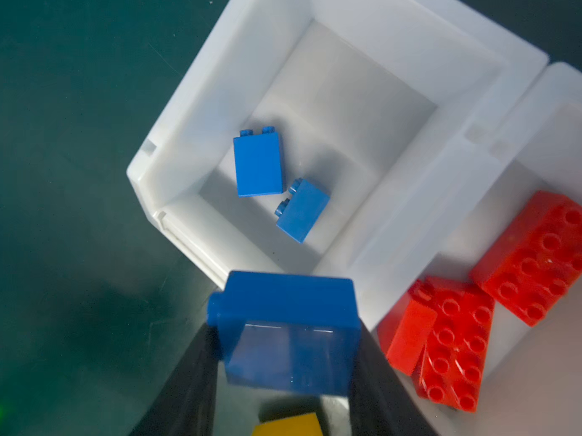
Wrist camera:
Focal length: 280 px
Operator: Grasp planning: width of the blue brick?
Robot: Approx. 40 mm.
